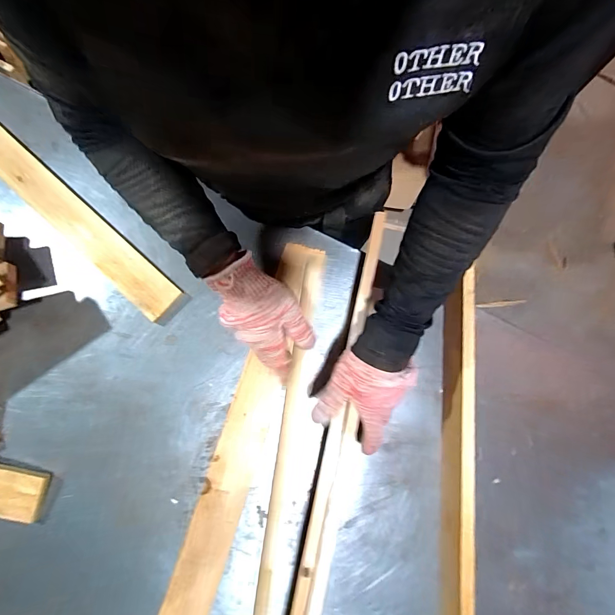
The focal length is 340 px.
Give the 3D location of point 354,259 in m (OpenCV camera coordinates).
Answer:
(0.070, -0.071, 0.520)

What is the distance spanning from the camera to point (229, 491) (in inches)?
16.83

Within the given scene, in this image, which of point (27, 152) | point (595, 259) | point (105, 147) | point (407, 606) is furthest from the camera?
point (595, 259)

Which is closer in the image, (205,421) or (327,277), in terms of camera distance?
(205,421)

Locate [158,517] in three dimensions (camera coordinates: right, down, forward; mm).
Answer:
(-197, 277, 430)

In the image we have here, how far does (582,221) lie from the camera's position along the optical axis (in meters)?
1.403

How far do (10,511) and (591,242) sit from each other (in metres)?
1.798

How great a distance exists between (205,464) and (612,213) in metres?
1.721

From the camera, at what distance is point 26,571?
16.22 inches

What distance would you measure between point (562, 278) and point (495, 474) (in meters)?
1.154

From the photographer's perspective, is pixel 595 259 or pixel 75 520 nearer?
pixel 75 520

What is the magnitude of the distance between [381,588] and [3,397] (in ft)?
1.854

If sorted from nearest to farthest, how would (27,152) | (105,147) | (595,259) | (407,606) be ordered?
(105,147)
(407,606)
(27,152)
(595,259)

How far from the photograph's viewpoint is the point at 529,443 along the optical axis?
463mm

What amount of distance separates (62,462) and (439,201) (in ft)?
1.861

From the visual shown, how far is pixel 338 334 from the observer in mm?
494

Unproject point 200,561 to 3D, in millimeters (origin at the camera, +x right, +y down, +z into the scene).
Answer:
(-134, 314, 405)

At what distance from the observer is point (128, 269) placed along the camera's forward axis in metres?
0.480

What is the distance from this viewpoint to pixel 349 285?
0.511 meters

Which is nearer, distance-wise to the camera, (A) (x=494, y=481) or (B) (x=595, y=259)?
(A) (x=494, y=481)

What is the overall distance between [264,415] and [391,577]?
0.257 m

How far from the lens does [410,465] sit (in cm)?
45.8

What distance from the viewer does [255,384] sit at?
1.511ft
